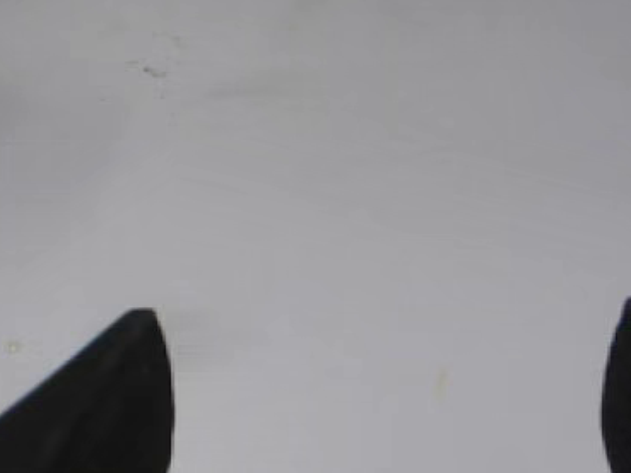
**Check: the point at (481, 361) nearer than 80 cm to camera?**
Yes

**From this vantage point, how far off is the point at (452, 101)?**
42.7 cm

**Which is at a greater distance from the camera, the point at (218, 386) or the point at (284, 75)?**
The point at (284, 75)

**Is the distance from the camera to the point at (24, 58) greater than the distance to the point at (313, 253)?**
Yes

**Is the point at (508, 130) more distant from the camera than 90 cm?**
No

